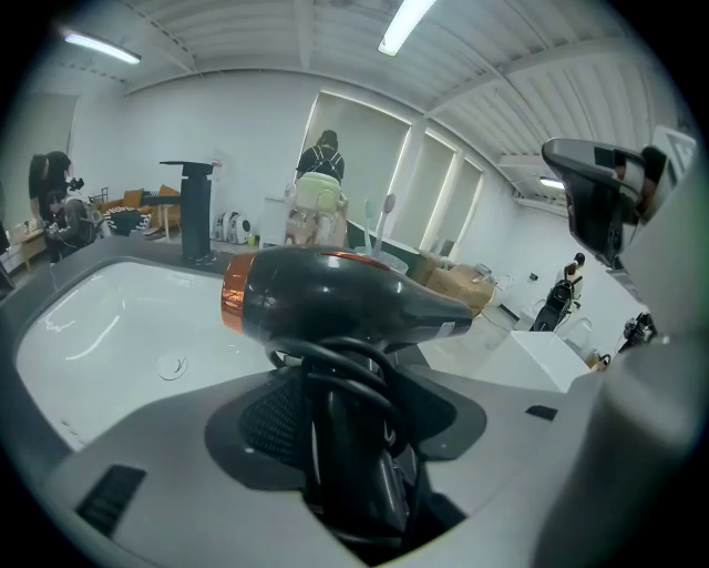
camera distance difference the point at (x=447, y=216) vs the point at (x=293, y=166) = 85 centimetres.
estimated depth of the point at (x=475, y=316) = 225 centimetres.
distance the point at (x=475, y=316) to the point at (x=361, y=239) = 212 centimetres.
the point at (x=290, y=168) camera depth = 215 centimetres.
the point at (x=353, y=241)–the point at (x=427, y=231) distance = 171 centimetres.
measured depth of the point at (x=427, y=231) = 307 centimetres.
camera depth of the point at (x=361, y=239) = 216 centimetres.
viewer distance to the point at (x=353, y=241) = 229 centimetres.
